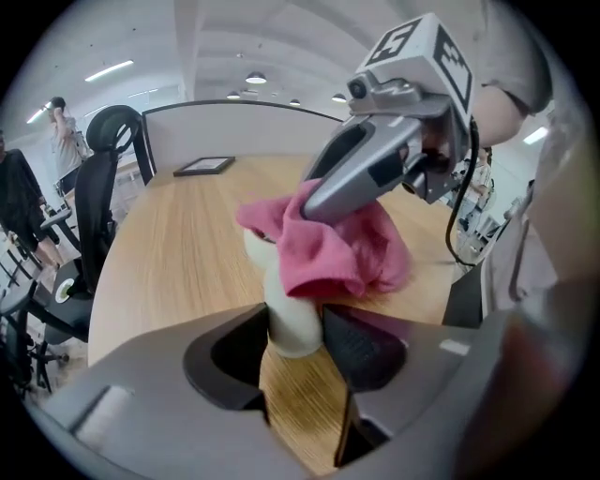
> How far does the fan at x=291, y=319 lie from the point of view of this shot?
Approximately 8.8 centimeters.
> Give me the range from the camera to the spot at x=184, y=211.
Approximately 21.1 centimeters.
> Measure the straight-line distance from the spot at x=184, y=211 to the fan at x=291, y=319.
Approximately 25.4 centimeters.
> Is the spot at x=286, y=337 more in the foreground than the spot at x=263, y=249? (Y/N)
Y.
> Verify: the spot at x=235, y=213 has smaller depth from the camera than the spot at x=256, y=250. (Y/N)
N.
> Give me the depth of the spot at x=243, y=169.
Approximately 41.7 centimeters.
